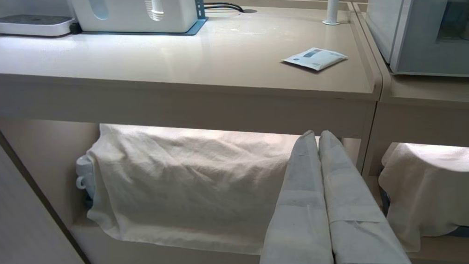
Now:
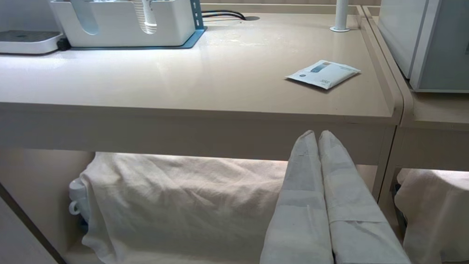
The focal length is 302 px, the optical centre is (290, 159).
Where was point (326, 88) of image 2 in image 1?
[317, 69]
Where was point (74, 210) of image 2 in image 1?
[80, 185]
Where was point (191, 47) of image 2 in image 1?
[194, 34]
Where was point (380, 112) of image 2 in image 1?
[362, 89]
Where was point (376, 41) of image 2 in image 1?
[363, 32]
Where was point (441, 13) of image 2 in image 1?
[415, 4]
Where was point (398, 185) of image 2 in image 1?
[382, 167]
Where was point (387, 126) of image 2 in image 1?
[369, 101]
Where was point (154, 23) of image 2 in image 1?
[161, 11]
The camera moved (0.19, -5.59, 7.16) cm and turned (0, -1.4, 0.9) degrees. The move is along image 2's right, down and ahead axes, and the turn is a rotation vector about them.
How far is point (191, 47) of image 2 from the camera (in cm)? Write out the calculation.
Same point in image 1: (194, 34)
Lens distortion: small
With the camera's turn undone = (194, 34) rotated by (0, 1.4, -0.9) degrees = (200, 36)
Shift in y = 36 − 47 = -11 px
Pixels from centre = 36 − 159 = -123 px
Depth = (focal length × move down − pixels from centre × move ahead) / shift = (302 × (-5.59) − (-123) × 7.16) / (-11) = (-1688.18 − (-880.68)) / (-11) = -807.5 / (-11) = 73.4 cm
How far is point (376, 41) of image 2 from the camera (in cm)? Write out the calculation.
Same point in image 1: (363, 32)
Lens distortion: small
With the camera's turn undone = (363, 32) rotated by (0, 1.4, -0.9) degrees = (369, 30)
Shift in y = 30 − 41 = -11 px
Pixels from centre = 30 − 159 = -129 px
Depth = (focal length × move down − pixels from centre × move ahead) / shift = (302 × (-5.59) − (-129) × 7.16) / (-11) = (-1688.18 − (-923.64)) / (-11) = -764.54 / (-11) = 69.5 cm
